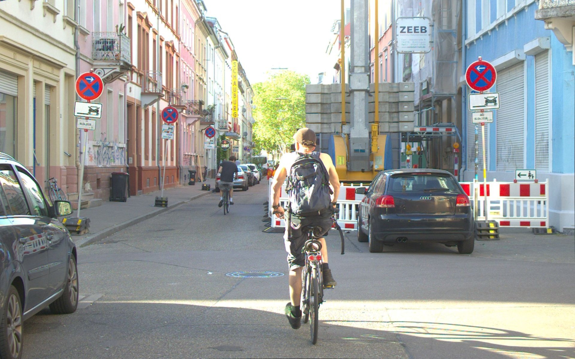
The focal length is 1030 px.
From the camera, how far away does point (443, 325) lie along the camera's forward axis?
9.67m

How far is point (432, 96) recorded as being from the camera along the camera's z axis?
115 ft

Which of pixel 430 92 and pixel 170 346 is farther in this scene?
pixel 430 92

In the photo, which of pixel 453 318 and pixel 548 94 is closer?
pixel 453 318

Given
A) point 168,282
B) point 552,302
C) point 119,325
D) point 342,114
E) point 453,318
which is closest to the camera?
point 119,325

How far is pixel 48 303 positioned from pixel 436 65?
26.0 metres

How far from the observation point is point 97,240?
20.3 m

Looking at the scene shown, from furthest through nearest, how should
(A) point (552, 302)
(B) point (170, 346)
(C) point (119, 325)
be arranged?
(A) point (552, 302)
(C) point (119, 325)
(B) point (170, 346)

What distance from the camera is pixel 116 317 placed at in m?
9.93

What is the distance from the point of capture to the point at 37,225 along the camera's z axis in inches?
336

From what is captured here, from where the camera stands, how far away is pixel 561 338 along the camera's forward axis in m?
9.11

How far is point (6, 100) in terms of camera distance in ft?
73.0

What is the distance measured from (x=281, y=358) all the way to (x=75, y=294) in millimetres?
2894

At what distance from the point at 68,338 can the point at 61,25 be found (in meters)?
20.0

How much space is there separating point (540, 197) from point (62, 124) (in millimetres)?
13727

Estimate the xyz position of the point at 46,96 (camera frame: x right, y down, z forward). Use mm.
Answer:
(-6192, -2052, 26583)

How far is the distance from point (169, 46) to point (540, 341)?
4321 cm

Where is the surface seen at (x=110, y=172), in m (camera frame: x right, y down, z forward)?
(-5.91, -0.13, 34.55)

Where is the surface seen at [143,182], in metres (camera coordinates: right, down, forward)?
(-5.93, 0.28, 42.90)

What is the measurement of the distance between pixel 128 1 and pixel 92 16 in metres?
6.77

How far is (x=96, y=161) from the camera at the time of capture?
32466mm

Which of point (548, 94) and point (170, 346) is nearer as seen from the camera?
point (170, 346)

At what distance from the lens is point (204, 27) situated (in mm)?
71732
